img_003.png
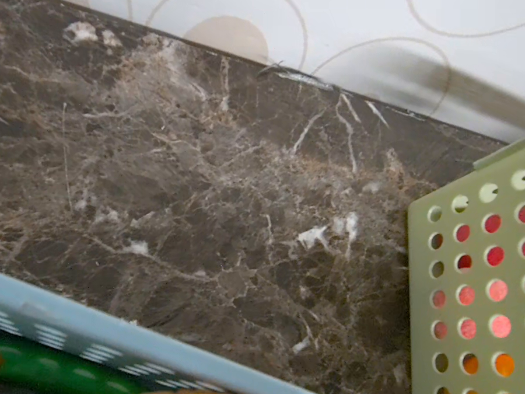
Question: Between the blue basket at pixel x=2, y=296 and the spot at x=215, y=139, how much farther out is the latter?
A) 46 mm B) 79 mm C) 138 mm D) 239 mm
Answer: C

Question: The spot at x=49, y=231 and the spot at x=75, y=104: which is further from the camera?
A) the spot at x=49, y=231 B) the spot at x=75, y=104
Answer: B

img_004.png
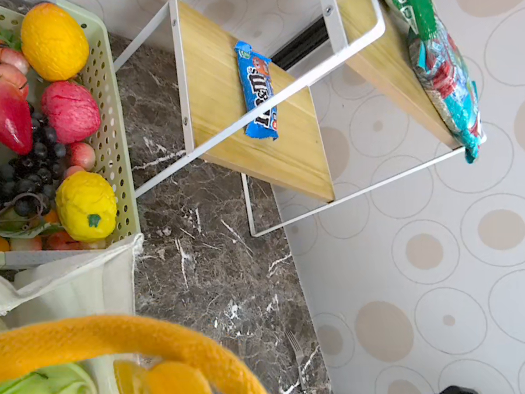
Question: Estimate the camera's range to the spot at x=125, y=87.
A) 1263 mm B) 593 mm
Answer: B

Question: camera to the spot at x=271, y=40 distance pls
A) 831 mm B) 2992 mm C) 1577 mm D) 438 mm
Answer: A

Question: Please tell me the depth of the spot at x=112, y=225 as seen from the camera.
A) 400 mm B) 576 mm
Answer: A

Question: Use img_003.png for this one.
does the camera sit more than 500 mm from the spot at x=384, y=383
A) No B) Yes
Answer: A

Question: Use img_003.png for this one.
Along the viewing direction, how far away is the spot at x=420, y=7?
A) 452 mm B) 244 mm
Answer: B

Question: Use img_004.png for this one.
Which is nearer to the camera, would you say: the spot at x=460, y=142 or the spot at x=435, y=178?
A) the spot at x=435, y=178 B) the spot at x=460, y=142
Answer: B

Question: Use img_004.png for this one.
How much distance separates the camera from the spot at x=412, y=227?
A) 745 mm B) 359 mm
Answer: A

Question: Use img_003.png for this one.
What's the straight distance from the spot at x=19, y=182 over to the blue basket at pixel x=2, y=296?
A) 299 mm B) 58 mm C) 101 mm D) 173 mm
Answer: C

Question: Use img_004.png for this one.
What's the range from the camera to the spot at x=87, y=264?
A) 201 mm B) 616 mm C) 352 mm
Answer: A

